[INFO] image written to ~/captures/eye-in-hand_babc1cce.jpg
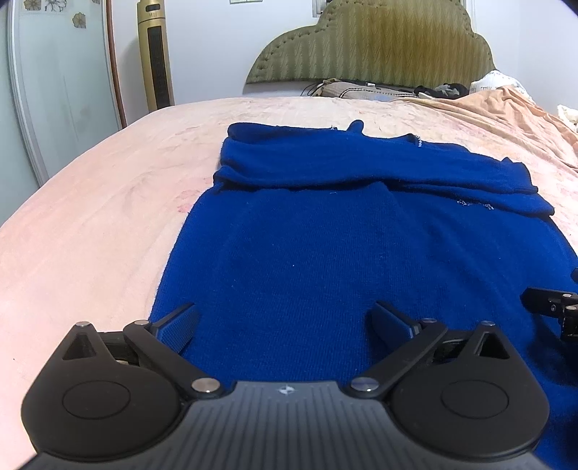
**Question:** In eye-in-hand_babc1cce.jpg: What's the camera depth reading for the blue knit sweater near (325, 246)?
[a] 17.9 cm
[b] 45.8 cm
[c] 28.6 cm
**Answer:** [a] 17.9 cm

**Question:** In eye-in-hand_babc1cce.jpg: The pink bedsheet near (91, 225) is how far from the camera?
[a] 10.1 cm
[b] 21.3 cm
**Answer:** [b] 21.3 cm

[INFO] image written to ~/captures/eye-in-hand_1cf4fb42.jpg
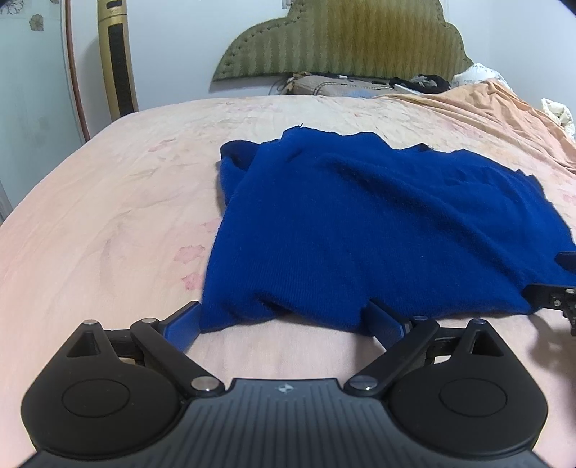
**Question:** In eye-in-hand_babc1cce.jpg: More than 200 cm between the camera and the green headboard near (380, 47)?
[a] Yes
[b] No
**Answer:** [b] No

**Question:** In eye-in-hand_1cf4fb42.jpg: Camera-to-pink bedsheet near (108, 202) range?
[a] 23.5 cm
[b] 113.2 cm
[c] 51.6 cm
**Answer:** [a] 23.5 cm

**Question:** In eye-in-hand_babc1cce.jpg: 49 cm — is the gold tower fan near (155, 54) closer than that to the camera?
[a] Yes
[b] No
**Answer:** [b] No

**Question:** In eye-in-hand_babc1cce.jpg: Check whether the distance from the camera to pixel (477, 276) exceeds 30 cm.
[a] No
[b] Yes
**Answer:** [a] No

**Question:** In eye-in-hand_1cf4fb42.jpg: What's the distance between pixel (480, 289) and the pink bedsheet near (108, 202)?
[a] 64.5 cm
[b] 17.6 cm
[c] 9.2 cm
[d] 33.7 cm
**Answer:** [d] 33.7 cm

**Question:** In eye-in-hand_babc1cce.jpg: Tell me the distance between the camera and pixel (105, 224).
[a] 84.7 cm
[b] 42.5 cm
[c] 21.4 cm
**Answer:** [c] 21.4 cm

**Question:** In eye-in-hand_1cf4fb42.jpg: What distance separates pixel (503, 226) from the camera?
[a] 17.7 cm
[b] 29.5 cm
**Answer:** [a] 17.7 cm

